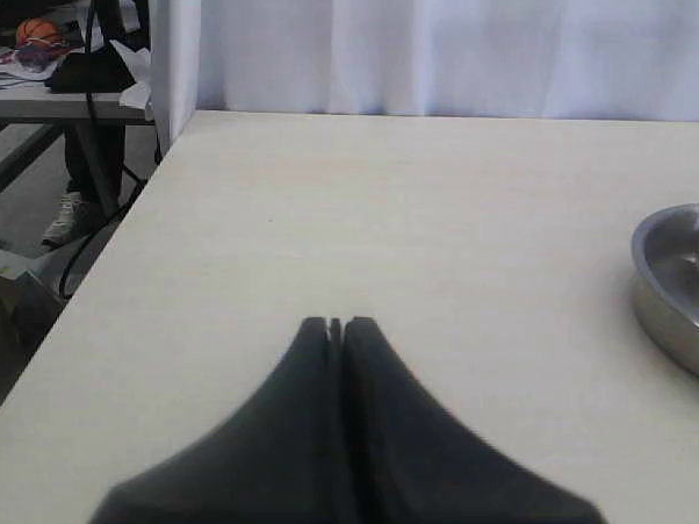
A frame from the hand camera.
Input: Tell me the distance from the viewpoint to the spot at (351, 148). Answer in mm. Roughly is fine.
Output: 614 mm
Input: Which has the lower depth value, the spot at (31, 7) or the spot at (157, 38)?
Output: The spot at (157, 38)
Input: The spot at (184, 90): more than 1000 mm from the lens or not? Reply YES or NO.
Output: NO
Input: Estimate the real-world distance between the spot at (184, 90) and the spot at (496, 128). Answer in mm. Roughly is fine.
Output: 362 mm
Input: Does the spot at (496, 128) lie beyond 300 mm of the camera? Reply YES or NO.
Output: YES
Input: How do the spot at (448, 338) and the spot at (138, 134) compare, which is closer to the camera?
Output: The spot at (448, 338)
